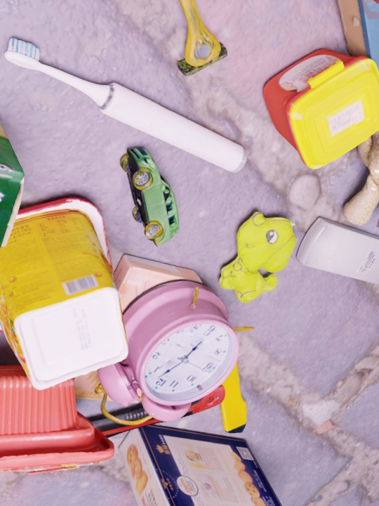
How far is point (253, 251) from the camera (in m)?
0.655
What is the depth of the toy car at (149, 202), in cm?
56.1
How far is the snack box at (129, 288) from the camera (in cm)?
64.1
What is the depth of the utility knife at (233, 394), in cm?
75.2
